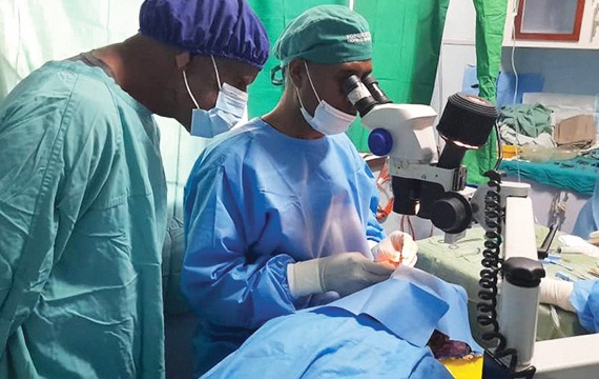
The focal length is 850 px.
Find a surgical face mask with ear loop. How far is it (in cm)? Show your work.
Position in the image: (220, 112)
Endpoints: (197, 136), (235, 88)
Size in pixels = √((235 - 197)² + (136 - 88)²) = 61 px
Physical size ≈ 14.6 cm
Distance from the camera = focal length × physical size / size in pixels = 850 × 14.6 / 61 = 203.4 cm
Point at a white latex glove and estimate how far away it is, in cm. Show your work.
Position in the image: (335, 274)
Endpoints: (288, 279), (393, 268)
Size in pixels = √((393 - 288)² + (279 - 268)²) = 106 px
Physical size ≈ 25.9 cm
Distance from the camera = focal length × physical size / size in pixels = 850 × 25.9 / 106 = 207.7 cm
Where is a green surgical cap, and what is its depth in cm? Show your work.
Position in the image: (325, 37)
Endpoints: (275, 42), (369, 33)
Size in pixels = √((369 - 275)² + (42 - 33)²) = 94 px
Physical size ≈ 24.6 cm
Distance from the camera = focal length × physical size / size in pixels = 850 × 24.6 / 94 = 222.4 cm
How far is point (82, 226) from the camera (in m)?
1.773
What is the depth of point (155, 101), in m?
1.961
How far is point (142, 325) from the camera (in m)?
1.897
